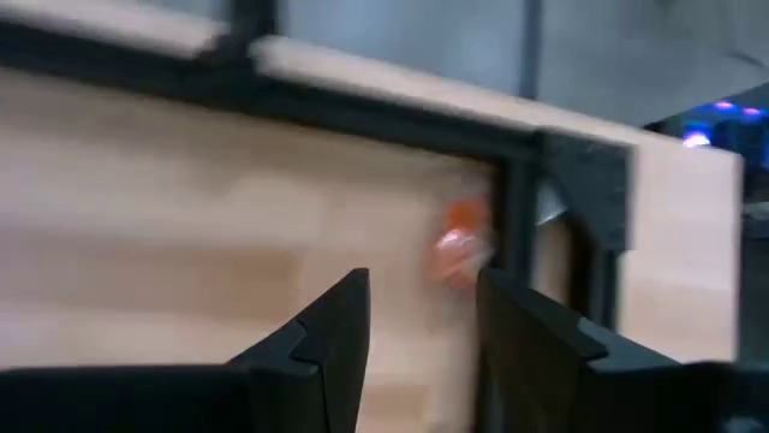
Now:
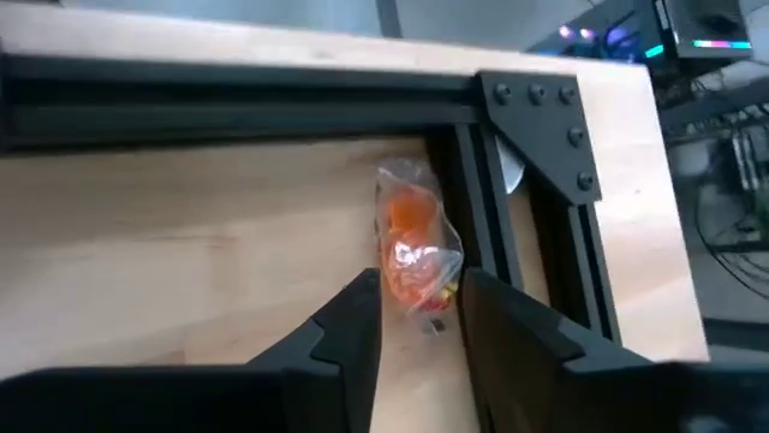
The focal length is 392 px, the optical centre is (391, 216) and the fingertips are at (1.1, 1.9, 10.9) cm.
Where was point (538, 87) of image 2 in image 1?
[592, 149]
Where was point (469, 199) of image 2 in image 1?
[508, 217]
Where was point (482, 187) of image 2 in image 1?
[522, 211]
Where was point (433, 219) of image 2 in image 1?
[480, 223]
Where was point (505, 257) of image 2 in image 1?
[526, 267]
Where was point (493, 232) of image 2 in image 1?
[521, 247]
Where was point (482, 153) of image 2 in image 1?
[531, 186]
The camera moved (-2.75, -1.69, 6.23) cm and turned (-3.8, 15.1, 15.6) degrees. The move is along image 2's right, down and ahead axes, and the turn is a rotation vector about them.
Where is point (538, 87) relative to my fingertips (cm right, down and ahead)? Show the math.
In image 1: (592, 149)
Lens distortion: small
Without the rotation = (592, 149) rotated by (3.8, -15.1, -15.6) degrees = (452, 94)
Disparity in x = 452 - 538 = -86 px
Pixels from centre = 452 - 391 = 61 px
Depth = (focal length * move right - pixels from centre * move ahead) / disparity = (392 * (-2.75) - 61 * 6.23) / (-86) = (-1078 - 380.03) / (-86) = -1458.03 / (-86) = 17.0 cm
Right of the camera = (x - centre x) * depth / focal length = (538 - 391) * 17.0 / 392 = 6.4 cm
Down from the camera = (y - centre y) * depth / focal length = (87 - 216) * 17.0 / 392 = -5.6 cm
From the fingertips = (right, down, depth) - fingertips = (6.4, -5.6, 17.0) - (1.1, 1.9, 10.9) = (5.3, -7.5, 6.1) cm
Between the fingers? no
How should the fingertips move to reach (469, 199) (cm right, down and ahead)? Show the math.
In image 1: (508, 217)
Lens distortion: small
Without the rotation = (508, 217) rotated by (3.8, -15.1, -15.6) degrees = (396, 175)
Disparity in x = 396 - 469 = -73 px
Pixels from centre = 396 - 391 = 5 px
Depth = (focal length * move right - pixels from centre * move ahead) / disparity = (392 * (-2.75) - 5 * 6.23) / (-73) = (-1078 - 31.15) / (-73) = -1109.15 / (-73) = 15.2 cm
Right of the camera = (x - centre x) * depth / focal length = (469 - 391) * 15.2 / 392 = 3.0 cm
Down from the camera = (y - centre y) * depth / focal length = (199 - 216) * 15.2 / 392 = -0.7 cm
From the fingertips = (right, down, depth) - fingertips = (3.0, -0.7, 15.2) - (1.1, 1.9, 10.9) = (1.9, -2.6, 4.3) cm
Between the fingers? no
